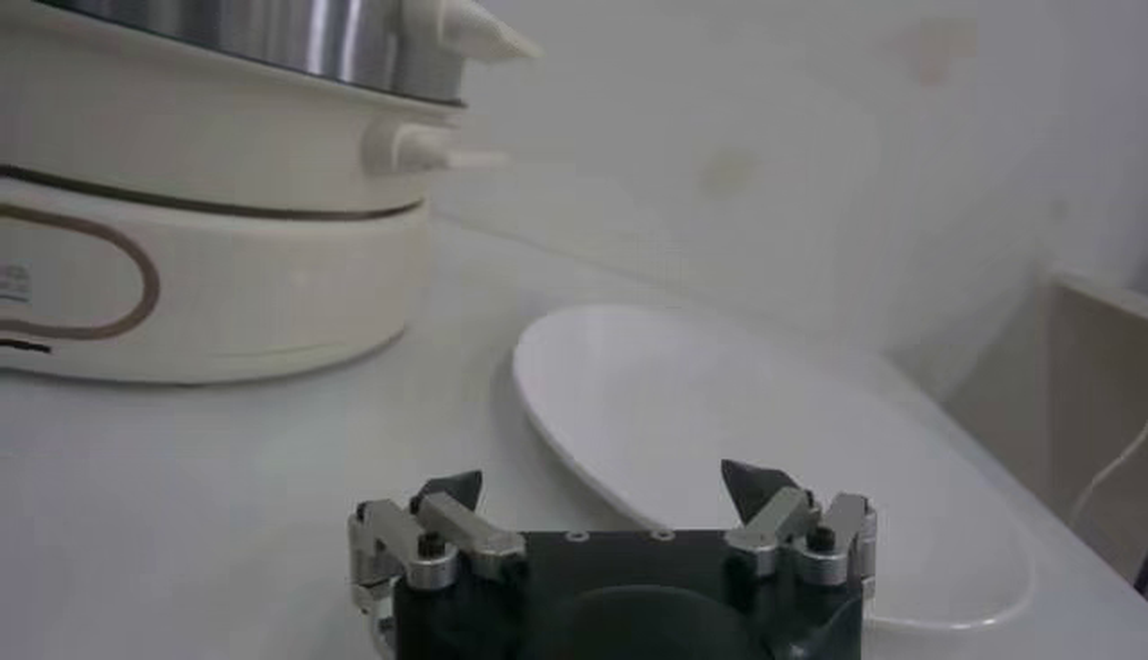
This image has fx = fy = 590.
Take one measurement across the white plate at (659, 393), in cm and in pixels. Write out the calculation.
Real size ≈ 29.6 cm
Edge pixels: (518, 344), (1031, 563)
Size in pixels = √((1031 - 518)² + (563 - 344)²) = 558 px
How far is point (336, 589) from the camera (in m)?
0.20
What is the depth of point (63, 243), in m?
0.22
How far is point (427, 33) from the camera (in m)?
0.26
